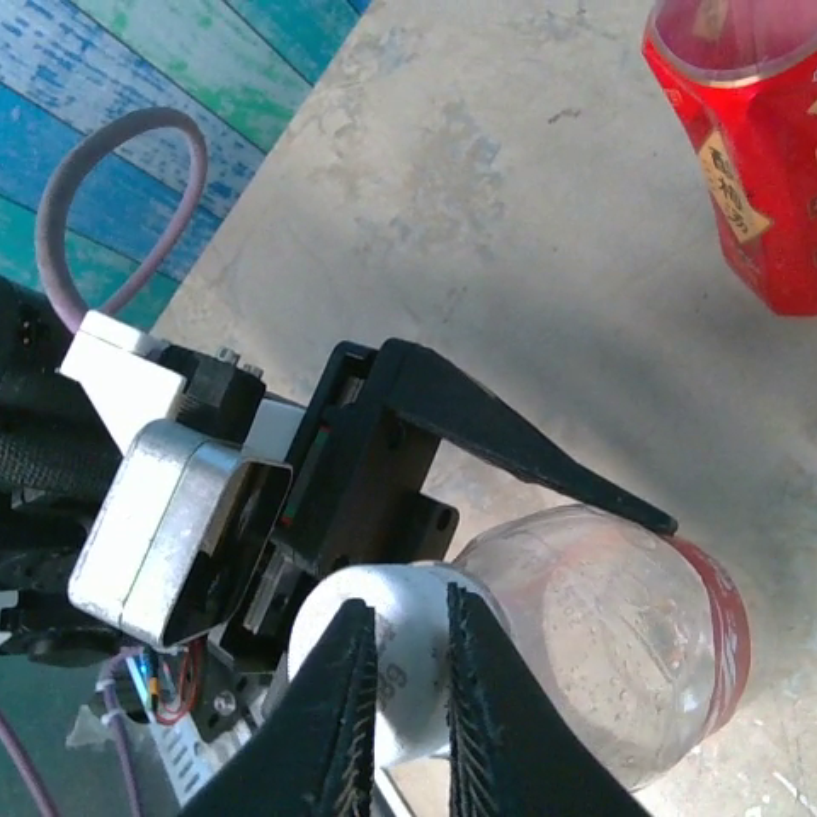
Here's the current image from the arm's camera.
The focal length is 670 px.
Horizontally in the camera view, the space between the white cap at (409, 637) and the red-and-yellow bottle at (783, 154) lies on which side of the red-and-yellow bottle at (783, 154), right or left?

left

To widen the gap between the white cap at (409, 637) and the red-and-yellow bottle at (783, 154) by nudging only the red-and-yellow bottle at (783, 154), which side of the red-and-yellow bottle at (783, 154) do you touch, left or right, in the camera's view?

left

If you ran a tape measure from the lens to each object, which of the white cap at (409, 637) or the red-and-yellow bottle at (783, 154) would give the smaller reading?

the white cap

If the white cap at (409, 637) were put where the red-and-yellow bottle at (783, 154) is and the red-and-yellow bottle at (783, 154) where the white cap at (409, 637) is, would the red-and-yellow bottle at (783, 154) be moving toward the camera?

yes

